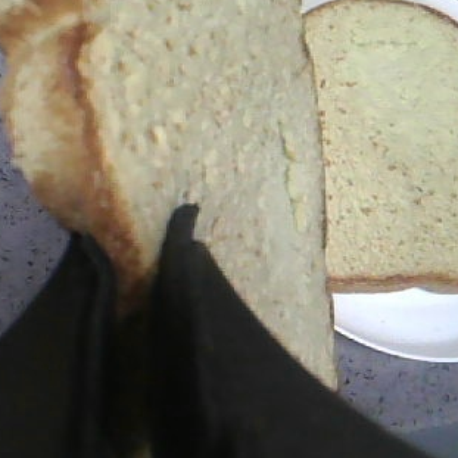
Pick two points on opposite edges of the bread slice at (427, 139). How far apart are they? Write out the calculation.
Actual span: about 13.5 cm
Endpoints: (415, 4), (441, 290)
Span in pixels = sqrt((441 - 415)^2 + (290 - 4)^2) = 287 px
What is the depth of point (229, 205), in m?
0.134
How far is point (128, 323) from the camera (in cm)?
11.0
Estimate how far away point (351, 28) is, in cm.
33.4
